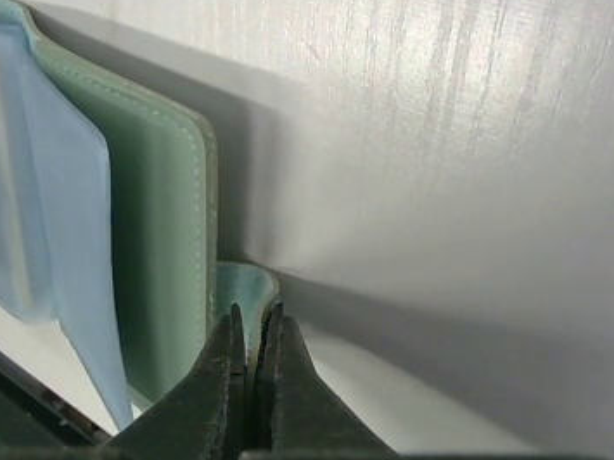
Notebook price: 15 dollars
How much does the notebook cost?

15 dollars

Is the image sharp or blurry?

Blurry

Quick sanity check: the spot at 343,249 more than 30 centimetres out from the camera?

no

Does the spot at 156,168 or the spot at 215,389 sit farther from the camera? Reply in plain English.

In this photo, of the spot at 156,168 and the spot at 215,389, the more distant one is the spot at 156,168.

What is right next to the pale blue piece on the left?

A green stitched flap

Give me the range from the camera to the spot at 11,194. Give it in cm. Reply in plain English.

Seen from the camera, the spot at 11,194 lies at a depth of 18.2 centimetres.

which one is more distant the spot at 237,398 or the point at 165,222
Reply in plain English.

Comparing the spot at 237,398 with the point at 165,222, the object at greater depth is the point at 165,222.

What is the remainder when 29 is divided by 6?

The remainder is 5.

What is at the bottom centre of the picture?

Dark gripper fingers

